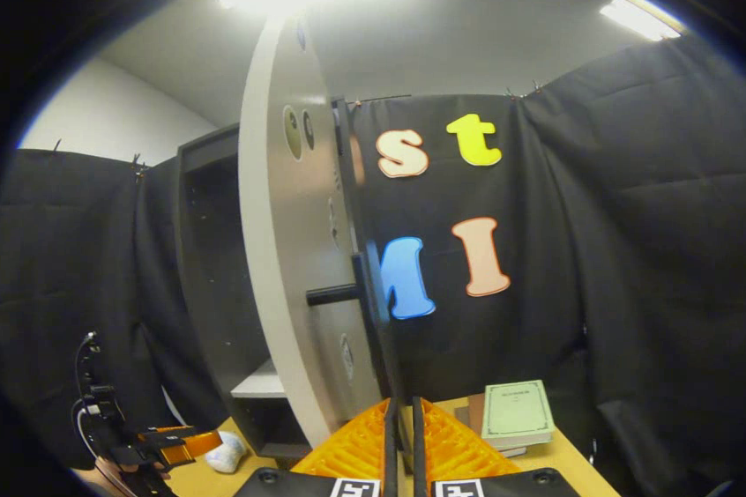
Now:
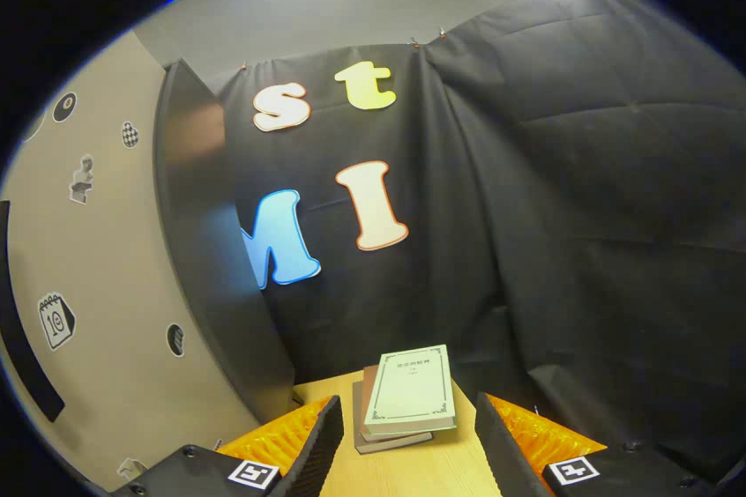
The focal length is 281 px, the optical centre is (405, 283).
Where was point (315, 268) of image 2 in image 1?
[430, 307]
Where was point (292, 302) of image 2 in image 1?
[406, 334]
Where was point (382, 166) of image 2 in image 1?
[491, 222]
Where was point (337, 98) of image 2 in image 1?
[450, 150]
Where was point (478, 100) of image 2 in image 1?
[573, 164]
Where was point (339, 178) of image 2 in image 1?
[455, 230]
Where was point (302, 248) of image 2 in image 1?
[420, 290]
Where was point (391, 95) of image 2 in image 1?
[497, 153]
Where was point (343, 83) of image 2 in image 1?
[454, 135]
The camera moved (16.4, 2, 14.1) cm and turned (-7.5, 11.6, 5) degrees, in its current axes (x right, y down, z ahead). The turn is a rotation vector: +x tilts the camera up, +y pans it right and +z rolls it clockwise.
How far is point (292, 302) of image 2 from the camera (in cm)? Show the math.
Same point in image 1: (406, 334)
Lens distortion: too large to triangulate
Depth by eye ≈ 79.7 cm
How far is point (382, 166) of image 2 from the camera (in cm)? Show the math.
Same point in image 1: (491, 222)
Lens distortion: too large to triangulate
Depth by eye ≈ 82.7 cm
